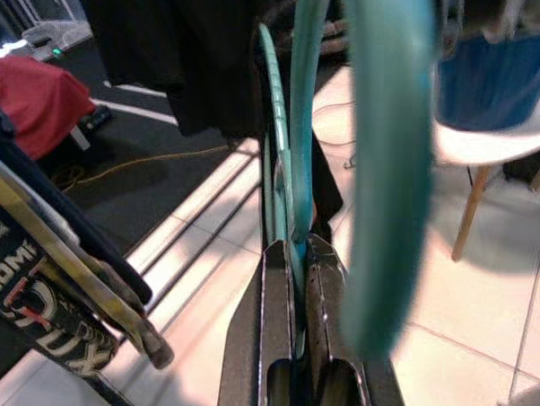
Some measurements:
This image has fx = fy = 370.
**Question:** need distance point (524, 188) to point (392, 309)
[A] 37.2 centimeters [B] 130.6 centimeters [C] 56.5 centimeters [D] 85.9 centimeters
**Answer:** B

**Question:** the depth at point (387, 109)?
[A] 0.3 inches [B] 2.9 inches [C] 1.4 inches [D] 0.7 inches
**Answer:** B

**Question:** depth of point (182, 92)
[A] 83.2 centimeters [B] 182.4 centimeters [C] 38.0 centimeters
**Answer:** A

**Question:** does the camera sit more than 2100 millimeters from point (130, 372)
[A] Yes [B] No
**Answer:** B

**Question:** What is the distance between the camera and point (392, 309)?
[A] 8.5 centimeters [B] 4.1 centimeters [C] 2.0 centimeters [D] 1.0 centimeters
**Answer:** A

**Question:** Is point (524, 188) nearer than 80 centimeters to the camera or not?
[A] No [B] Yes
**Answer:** A

